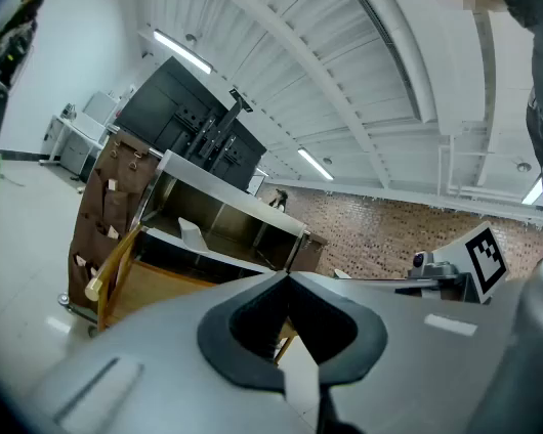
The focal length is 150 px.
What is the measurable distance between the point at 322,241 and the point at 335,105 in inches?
72.79

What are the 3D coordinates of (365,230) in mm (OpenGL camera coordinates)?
(2072, -349, -3083)

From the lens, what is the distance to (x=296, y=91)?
6.558 feet

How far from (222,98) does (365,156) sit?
3448mm

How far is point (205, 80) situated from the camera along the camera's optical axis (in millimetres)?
2424

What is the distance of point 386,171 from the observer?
276.1 centimetres

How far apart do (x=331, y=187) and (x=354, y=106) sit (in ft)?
8.314

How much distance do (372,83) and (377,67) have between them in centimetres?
24.4

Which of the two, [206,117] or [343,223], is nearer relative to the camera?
[206,117]

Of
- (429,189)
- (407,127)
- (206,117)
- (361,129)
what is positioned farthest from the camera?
(429,189)

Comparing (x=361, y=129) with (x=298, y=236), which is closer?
(x=298, y=236)

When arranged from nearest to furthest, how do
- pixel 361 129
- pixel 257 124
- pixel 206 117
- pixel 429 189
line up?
1. pixel 206 117
2. pixel 361 129
3. pixel 429 189
4. pixel 257 124

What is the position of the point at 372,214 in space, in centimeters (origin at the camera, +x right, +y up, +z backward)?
(227.7, 1.7, -307.6)

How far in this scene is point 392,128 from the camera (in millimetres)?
1677

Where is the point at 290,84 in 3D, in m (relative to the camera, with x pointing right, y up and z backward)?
(0.248, 2.077, -1.904)

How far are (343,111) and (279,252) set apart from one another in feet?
6.689

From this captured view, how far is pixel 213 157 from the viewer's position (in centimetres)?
115.3

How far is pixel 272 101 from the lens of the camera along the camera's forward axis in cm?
249.1

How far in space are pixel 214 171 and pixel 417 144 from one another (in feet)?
9.536

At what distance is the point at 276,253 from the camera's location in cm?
98.1

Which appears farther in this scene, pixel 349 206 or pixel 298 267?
pixel 349 206

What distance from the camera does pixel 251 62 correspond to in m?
1.739

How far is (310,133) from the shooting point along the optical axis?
2.927m
